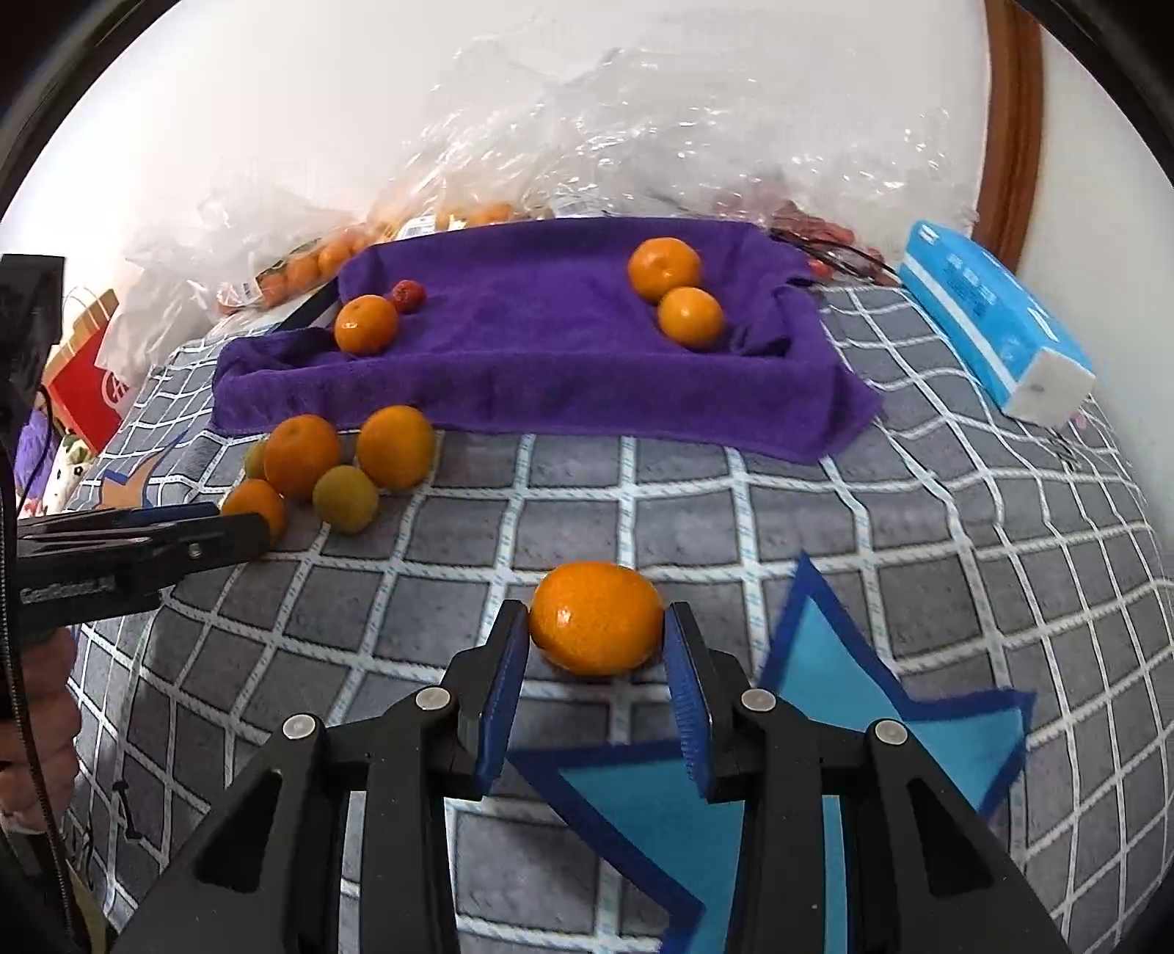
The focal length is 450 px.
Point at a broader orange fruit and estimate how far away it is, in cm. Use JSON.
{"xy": [596, 617], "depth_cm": 10.9}
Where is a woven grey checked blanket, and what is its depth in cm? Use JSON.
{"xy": [923, 561], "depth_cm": 12.8}
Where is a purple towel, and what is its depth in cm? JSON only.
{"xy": [532, 332], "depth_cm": 24.3}
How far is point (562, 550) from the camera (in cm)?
15.4
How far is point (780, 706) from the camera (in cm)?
7.4
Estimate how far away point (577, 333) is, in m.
0.238
